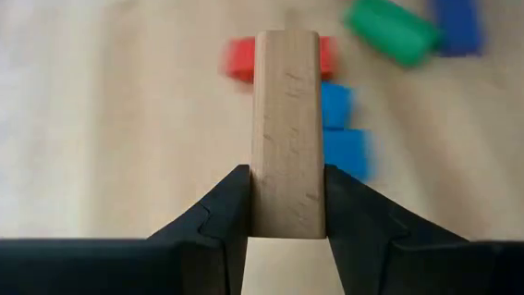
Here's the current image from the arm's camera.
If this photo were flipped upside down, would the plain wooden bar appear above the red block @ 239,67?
yes

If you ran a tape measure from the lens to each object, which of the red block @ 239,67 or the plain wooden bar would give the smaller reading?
the plain wooden bar

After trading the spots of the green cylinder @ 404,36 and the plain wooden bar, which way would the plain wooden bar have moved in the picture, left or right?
right

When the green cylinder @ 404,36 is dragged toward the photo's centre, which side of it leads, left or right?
left

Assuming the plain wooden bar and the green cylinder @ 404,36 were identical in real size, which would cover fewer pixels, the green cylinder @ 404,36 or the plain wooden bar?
the green cylinder

